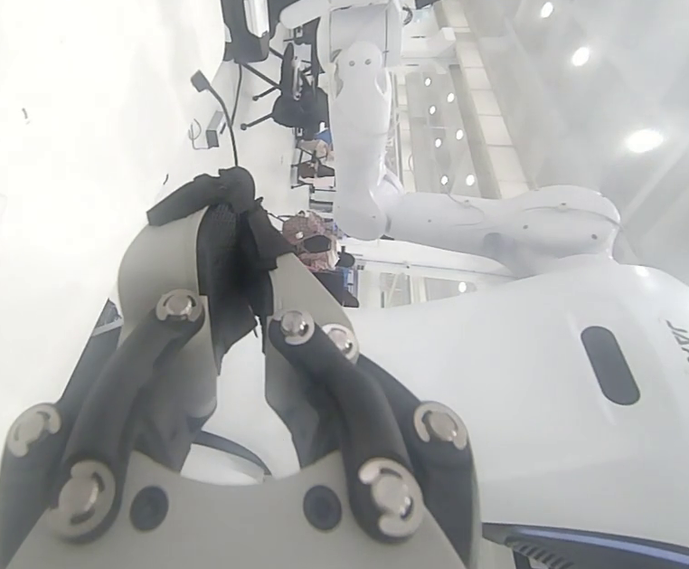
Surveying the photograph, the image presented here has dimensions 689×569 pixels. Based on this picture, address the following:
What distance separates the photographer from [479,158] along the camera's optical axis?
5.428 meters

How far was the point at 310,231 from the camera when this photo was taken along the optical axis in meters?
4.027

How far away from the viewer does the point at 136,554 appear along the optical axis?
0.184 feet

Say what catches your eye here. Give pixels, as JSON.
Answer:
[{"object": "tie", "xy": [199, 81]}]

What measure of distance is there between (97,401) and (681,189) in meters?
5.259

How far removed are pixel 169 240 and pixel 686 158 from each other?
520.5cm

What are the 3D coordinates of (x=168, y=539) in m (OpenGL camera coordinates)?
(-0.025, -0.035, -0.059)

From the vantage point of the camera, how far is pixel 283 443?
44.4 cm

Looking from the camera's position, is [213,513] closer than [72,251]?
Yes

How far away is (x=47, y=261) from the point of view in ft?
0.950

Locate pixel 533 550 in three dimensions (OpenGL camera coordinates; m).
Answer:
(0.153, -0.225, -0.450)

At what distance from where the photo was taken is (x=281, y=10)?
2.225 meters

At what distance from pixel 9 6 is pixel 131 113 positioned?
0.174m

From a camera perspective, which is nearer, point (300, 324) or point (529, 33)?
point (300, 324)

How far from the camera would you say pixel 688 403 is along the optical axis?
40.2 centimetres

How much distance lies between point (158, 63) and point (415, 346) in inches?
17.75

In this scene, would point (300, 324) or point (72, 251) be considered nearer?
point (300, 324)

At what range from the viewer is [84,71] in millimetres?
296
